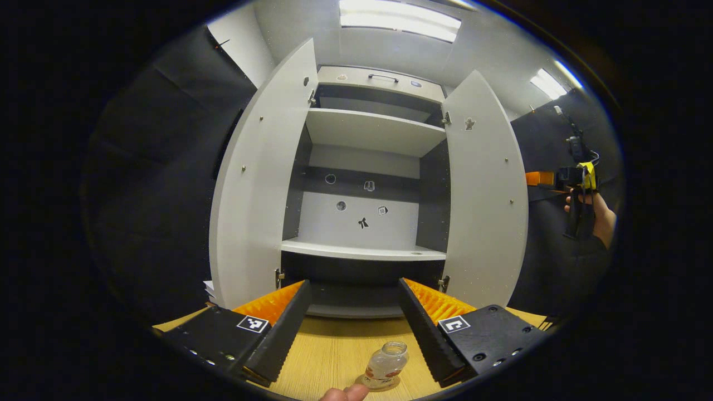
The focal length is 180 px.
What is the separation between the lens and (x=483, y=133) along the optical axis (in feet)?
1.044

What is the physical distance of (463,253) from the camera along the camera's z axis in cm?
36.7

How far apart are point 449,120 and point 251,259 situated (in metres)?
0.671

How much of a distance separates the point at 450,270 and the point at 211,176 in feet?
3.377

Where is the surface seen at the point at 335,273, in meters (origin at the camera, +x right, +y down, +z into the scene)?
(-0.081, 0.319, 0.658)

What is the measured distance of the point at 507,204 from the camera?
0.252m

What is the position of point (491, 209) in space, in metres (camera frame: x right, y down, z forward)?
(0.287, 0.017, 0.298)

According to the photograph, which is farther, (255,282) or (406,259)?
(406,259)

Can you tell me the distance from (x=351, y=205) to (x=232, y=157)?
0.547 meters

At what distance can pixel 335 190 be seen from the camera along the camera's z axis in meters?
0.694

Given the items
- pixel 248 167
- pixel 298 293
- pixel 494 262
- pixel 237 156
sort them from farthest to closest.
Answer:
pixel 494 262
pixel 248 167
pixel 237 156
pixel 298 293

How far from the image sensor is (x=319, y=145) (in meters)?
0.701

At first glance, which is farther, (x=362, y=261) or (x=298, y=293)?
(x=362, y=261)

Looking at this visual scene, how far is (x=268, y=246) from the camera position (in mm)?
315

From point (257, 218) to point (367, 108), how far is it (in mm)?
633

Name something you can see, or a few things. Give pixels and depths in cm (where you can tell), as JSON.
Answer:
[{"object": "small clear glass bottle", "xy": [387, 363]}, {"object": "cabinet", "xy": [367, 133], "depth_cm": 59.2}, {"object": "wooden table", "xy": [334, 351]}]

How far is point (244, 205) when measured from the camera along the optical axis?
21.8 centimetres

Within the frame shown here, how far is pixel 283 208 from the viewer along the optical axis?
39.6 cm
